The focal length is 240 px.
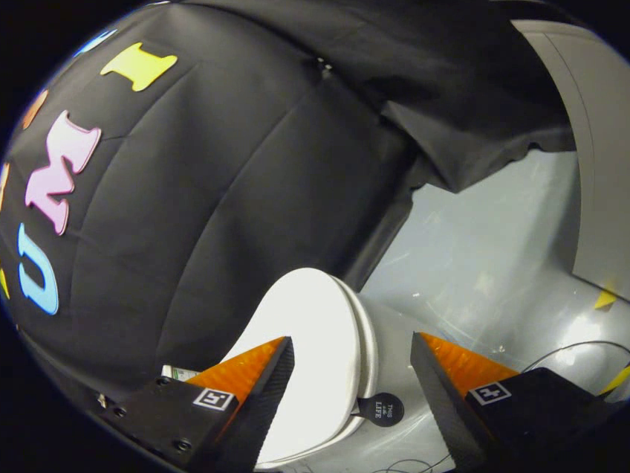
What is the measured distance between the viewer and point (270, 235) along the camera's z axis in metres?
0.74

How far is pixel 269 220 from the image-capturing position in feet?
2.37

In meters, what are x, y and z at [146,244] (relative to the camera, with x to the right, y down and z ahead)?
(-0.498, 0.024, 0.589)

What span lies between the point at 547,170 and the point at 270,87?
86.8 centimetres

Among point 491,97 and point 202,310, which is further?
point 202,310

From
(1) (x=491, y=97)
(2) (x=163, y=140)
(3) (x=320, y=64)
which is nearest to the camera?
(1) (x=491, y=97)

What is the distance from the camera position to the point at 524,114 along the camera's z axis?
1.205 ft

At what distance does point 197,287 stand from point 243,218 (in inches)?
11.30

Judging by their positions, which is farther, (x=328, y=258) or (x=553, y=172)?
(x=328, y=258)

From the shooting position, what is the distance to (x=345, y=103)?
2.287 feet

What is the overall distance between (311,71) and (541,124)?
0.71 metres

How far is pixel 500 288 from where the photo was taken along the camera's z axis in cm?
46.2

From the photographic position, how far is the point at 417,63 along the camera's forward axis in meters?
0.42

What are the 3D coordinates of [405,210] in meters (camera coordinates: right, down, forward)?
(0.348, -0.120, 0.895)

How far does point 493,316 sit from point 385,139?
755mm

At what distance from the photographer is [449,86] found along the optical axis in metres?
0.44

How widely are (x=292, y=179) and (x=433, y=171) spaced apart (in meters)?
0.56

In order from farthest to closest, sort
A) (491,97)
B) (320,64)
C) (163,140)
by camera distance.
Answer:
(320,64), (163,140), (491,97)

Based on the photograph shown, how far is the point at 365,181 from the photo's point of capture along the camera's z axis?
82.6 cm

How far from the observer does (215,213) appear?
0.65 metres

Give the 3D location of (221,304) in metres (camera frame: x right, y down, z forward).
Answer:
(-0.317, 0.251, 0.735)

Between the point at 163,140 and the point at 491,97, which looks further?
the point at 163,140

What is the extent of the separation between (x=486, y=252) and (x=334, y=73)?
2.557 feet
